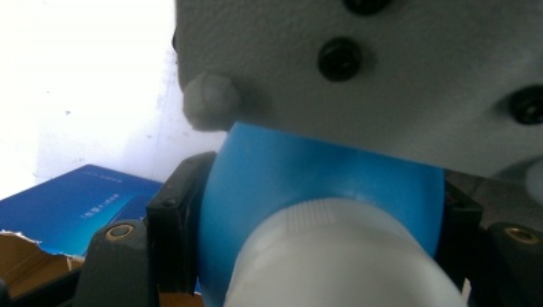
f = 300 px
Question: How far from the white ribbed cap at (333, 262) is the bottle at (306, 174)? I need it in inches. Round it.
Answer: 1

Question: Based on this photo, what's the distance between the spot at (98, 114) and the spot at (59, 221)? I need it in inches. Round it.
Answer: 6

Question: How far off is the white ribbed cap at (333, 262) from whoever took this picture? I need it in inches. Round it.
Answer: 2

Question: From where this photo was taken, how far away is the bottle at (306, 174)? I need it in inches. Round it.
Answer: 3

